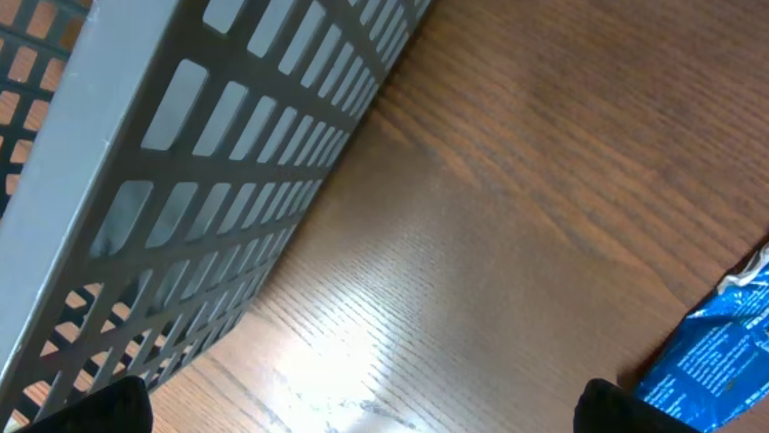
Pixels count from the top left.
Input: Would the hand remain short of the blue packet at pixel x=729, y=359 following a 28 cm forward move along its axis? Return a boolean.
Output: False
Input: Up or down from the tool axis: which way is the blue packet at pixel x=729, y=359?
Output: Down
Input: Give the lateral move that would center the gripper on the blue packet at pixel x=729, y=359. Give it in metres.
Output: 0.230 m right
